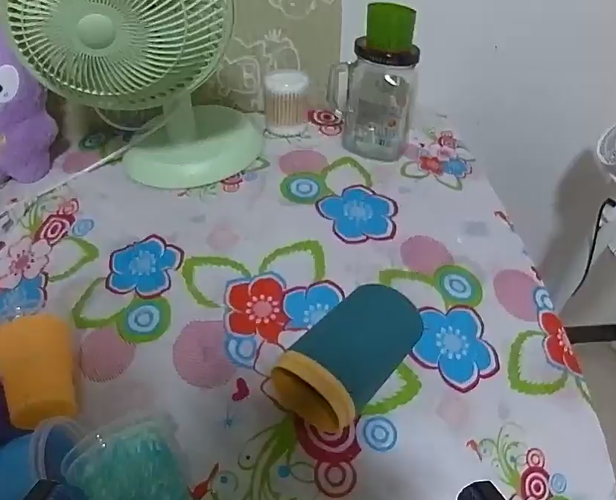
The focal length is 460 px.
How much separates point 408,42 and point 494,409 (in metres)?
0.375

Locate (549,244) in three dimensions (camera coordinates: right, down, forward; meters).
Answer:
(0.519, -0.037, 0.897)

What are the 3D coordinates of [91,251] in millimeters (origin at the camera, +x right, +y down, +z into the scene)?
(-218, -5, 433)

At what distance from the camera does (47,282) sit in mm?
406

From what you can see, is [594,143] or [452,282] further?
[594,143]

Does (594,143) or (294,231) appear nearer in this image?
(294,231)

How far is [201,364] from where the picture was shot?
34.4cm

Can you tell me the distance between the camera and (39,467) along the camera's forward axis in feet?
0.700

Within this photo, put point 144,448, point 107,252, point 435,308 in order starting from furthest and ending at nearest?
point 107,252, point 435,308, point 144,448

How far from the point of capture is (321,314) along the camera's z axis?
38.4 centimetres

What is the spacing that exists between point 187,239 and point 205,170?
101 mm

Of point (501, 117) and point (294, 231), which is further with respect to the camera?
point (501, 117)

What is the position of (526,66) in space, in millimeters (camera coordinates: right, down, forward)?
(335, -299, 615)

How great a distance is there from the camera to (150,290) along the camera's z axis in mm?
396

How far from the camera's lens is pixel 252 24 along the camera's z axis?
1.795 ft

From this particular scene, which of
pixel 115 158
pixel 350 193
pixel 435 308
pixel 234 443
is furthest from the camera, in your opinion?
pixel 115 158

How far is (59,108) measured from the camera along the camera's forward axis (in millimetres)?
575

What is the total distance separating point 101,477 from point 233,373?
0.138 m

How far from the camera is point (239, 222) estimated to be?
1.520 ft

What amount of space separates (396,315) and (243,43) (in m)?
0.430

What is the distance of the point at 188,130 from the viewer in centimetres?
52.7

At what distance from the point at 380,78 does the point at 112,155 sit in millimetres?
330

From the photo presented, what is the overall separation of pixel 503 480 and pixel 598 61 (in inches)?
26.58
